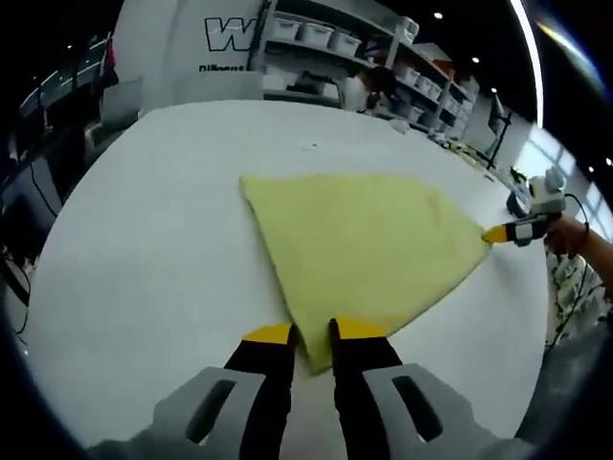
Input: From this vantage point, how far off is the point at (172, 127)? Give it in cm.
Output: Approx. 37.1 cm.
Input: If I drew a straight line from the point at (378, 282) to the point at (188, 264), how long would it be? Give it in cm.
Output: Approx. 15.8 cm.
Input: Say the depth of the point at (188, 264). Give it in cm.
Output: Approx. 14.3 cm.
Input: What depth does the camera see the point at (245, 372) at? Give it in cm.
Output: Approx. 6.0 cm.
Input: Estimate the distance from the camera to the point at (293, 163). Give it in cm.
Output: Approx. 30.7 cm.
